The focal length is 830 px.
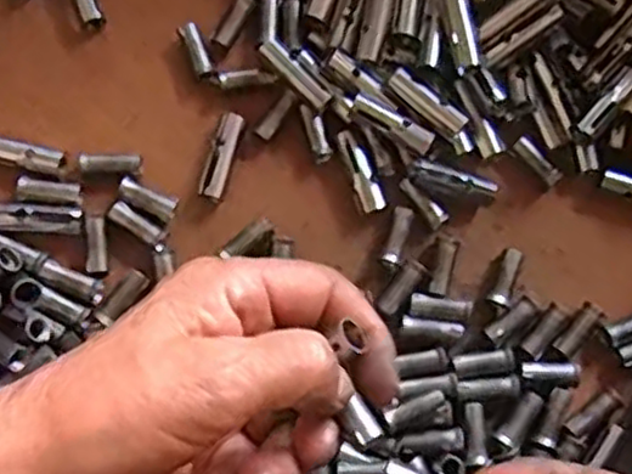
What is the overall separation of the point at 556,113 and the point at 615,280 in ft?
0.250

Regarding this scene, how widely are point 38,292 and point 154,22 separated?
130 mm

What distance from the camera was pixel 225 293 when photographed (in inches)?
10.08

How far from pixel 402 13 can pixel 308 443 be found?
0.189m

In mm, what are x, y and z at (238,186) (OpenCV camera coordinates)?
(-33, -22, 359)

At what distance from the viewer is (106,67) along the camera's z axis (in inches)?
14.53

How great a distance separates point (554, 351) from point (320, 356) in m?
0.148

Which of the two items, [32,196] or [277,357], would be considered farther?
[32,196]

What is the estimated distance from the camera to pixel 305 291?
267mm

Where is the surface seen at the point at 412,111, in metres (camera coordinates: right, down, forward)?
(0.042, -0.054, 0.355)

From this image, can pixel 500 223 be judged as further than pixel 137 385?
Yes

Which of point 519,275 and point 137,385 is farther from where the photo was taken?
point 519,275

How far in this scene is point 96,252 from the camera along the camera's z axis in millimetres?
343

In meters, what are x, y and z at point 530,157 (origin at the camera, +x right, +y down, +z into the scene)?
(0.093, -0.035, 0.356)

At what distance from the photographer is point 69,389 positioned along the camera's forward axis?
0.750 feet

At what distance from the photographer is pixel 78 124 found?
0.364m

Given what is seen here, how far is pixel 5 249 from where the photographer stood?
0.338 metres

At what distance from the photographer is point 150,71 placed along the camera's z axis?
1.204ft

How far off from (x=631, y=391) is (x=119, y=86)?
258 mm

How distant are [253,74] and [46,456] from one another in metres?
0.196

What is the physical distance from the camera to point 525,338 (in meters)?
0.345
